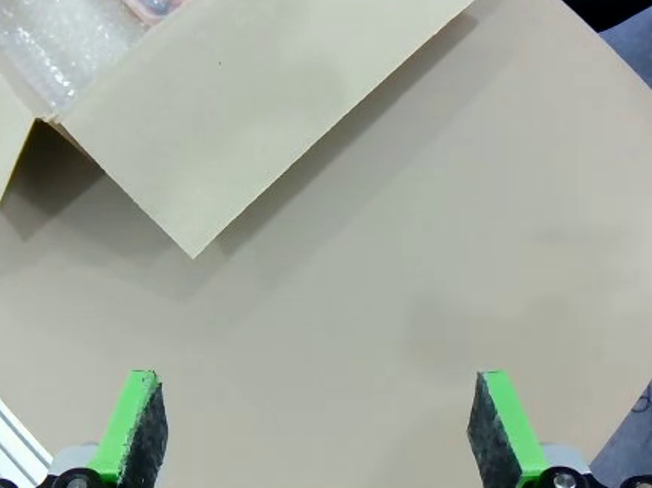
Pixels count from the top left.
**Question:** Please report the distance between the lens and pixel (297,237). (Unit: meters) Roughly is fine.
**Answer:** Looks like 0.41 meters.

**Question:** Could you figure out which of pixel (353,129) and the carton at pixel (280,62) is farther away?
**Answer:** Pixel (353,129) is more distant.

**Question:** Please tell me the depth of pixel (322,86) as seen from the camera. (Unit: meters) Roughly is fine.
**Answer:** Approximately 0.37 meters.

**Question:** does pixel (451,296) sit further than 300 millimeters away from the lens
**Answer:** yes

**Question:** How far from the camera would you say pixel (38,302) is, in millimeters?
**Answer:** 390 millimeters from the camera.

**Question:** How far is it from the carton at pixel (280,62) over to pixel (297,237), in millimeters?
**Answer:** It comes to 131 millimeters.

